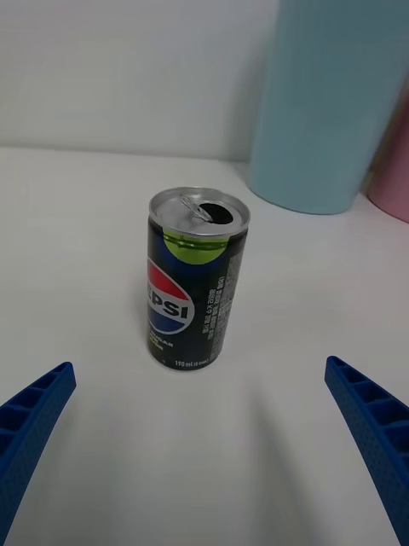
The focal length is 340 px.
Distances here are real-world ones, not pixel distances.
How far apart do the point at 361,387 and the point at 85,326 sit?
0.18 m

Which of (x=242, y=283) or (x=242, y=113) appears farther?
(x=242, y=113)

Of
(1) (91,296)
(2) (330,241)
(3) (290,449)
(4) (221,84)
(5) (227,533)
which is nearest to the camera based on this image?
(5) (227,533)

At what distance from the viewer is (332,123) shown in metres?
0.35

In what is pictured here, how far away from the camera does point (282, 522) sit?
151 mm

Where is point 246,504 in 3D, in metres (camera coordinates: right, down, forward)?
(0.020, 0.108, 0.156)

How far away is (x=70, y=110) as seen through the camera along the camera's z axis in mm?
470

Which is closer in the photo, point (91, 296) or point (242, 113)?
point (91, 296)

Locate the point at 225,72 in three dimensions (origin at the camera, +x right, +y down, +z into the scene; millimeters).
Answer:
(31, -281, 461)

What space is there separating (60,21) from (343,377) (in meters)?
0.51

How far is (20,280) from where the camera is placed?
264 millimetres

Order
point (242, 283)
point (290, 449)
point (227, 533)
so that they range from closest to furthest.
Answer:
point (227, 533)
point (290, 449)
point (242, 283)

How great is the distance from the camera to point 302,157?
37.9 cm

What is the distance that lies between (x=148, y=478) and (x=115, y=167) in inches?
15.98

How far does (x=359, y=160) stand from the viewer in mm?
382

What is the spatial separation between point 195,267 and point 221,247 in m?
0.02

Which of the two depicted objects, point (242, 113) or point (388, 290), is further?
point (242, 113)

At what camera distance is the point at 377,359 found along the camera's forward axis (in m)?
0.23

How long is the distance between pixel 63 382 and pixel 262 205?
0.34 metres

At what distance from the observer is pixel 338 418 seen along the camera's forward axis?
0.19 m

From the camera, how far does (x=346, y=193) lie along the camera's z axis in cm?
40.8

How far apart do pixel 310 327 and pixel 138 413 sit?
139 millimetres

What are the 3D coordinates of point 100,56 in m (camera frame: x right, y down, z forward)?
(-0.135, -0.286, 0.436)
